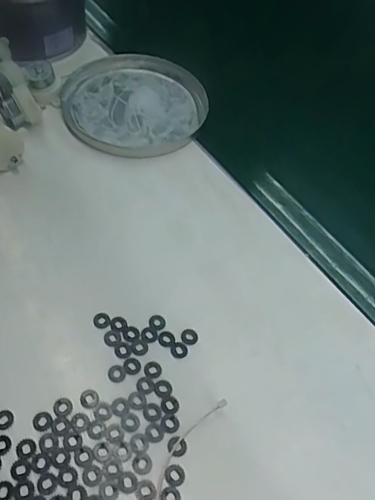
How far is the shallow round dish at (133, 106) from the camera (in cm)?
41.6
